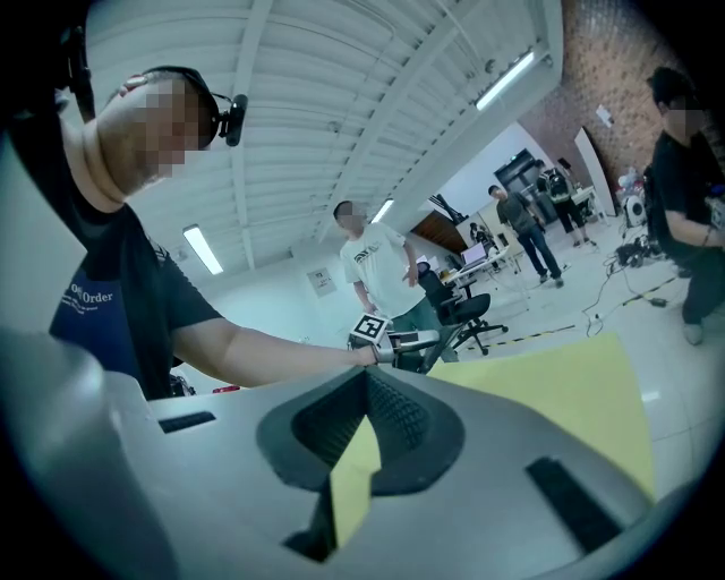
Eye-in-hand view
- Please tell me the depth of the spot at pixel (300, 244) as seen from the camera. Measure in feet. Write numbers in words.
- Twelve feet.
- is the spot at pixel (259, 162) more distant from the lens than the spot at pixel (321, 321)
Reply YES or NO.
- NO.
- Given the spot at pixel (390, 273) and the spot at pixel (415, 186), return the one farther from the camera.
- The spot at pixel (415, 186).
- The spot at pixel (355, 253) or the spot at pixel (295, 231), which one's closer?
- The spot at pixel (355, 253).
- Say how far the spot at pixel (390, 273) is from the spot at pixel (259, 162). Measure in feet. Write numbers in words.
- Six feet.
